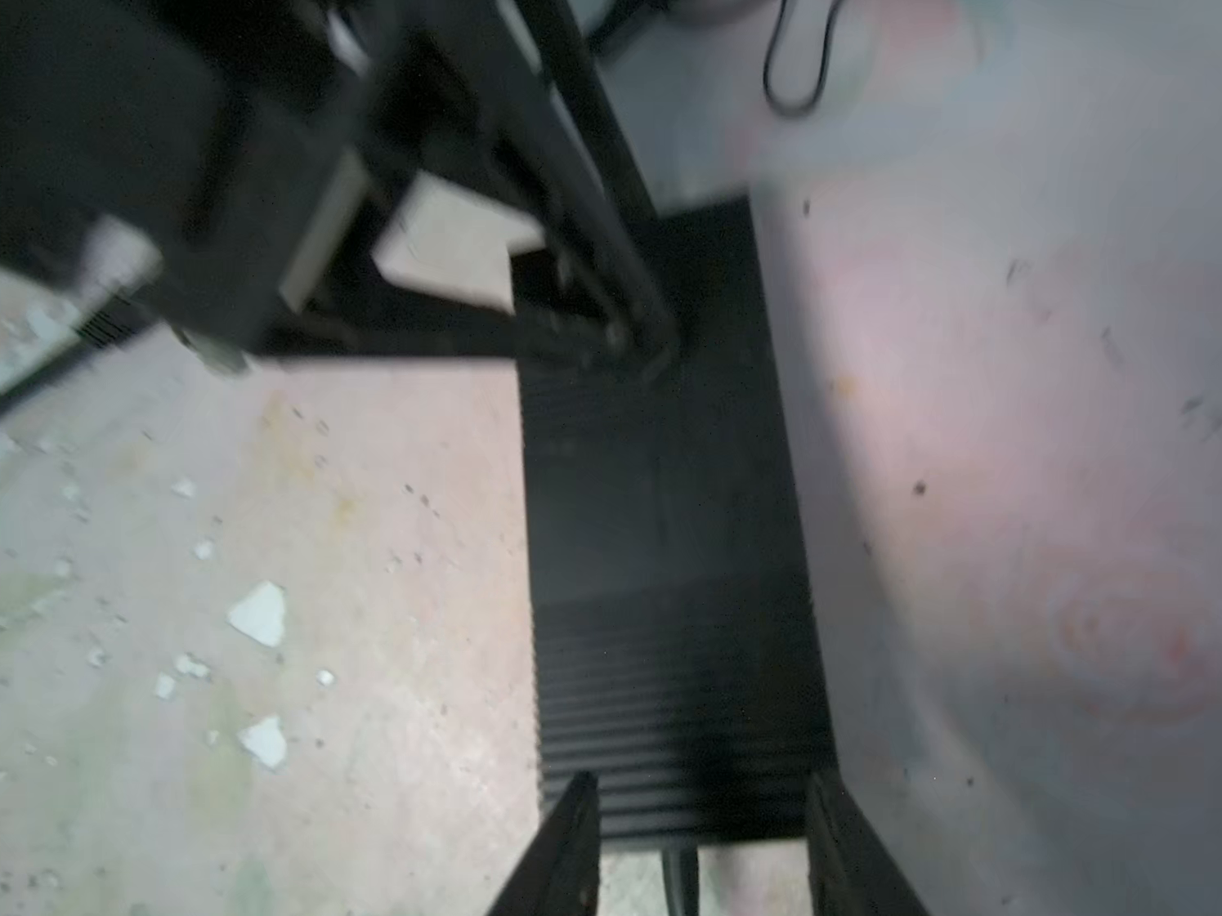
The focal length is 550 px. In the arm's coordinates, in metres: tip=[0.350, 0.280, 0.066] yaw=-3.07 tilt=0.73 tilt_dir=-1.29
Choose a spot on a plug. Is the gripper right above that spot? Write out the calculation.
Plug: at (679, 871)
Going straight down, the gripper lands at: (707, 770)
Error right in the image ≈ -0.006 m
Error up in the image ≈ -0.021 m
Image right, in the arm's axes = (cos(yaw), sin(yaw)) = (cos(-3.07), sin(-3.07)) = (-0.997, -0.072)
Image up, in the arm's axes = (-sin(yaw), cos(yaw)) = (0.072, -0.997)
Move = error right * image right + error up * image up = -0.006 * (-0.997, -0.072) + (-0.021) * (0.072, -0.997) = (0.004, 0.021) m
Target = tip + move = (0.350, 0.280) + (0.004, 0.021) = (0.354, 0.301) m
Length of the move = sqrt(0.004^2 + 0.021^2) = 0.021 m
Lined up (within 0.02 m)? 0.021 >= 0.02, so no
